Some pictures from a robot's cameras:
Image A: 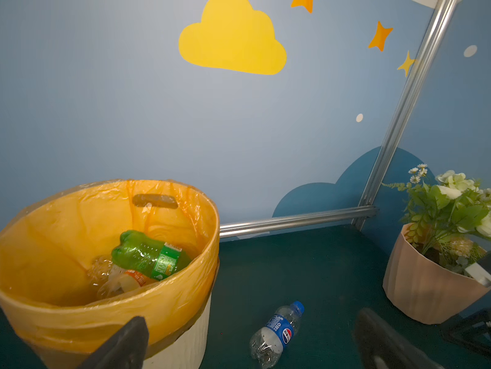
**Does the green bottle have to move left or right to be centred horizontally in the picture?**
right

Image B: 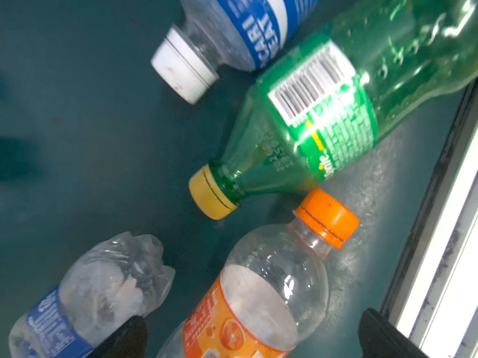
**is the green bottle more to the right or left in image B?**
right

